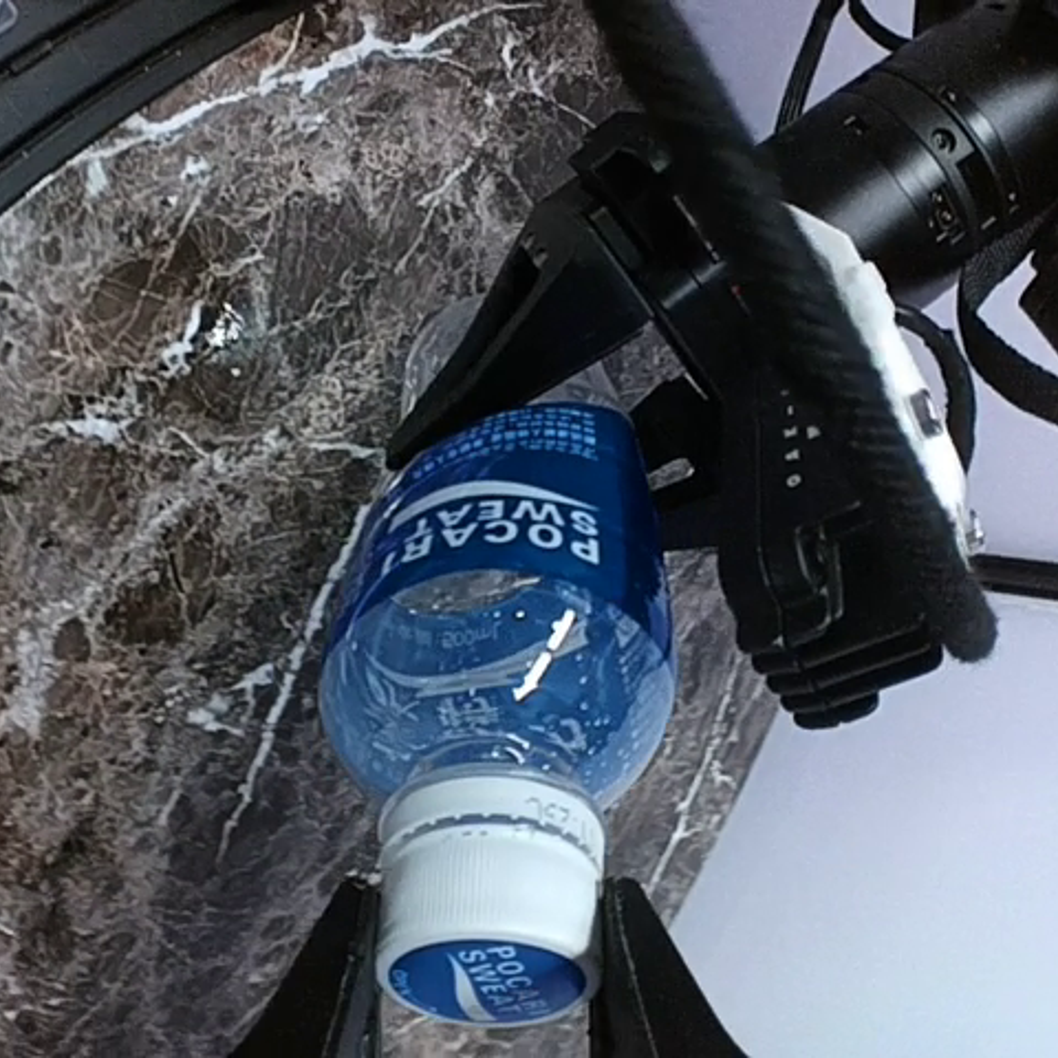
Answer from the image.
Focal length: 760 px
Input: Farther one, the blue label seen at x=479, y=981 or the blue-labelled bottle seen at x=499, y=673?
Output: The blue-labelled bottle, it's more distant.
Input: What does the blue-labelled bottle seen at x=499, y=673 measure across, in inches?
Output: 2.3 inches or so.
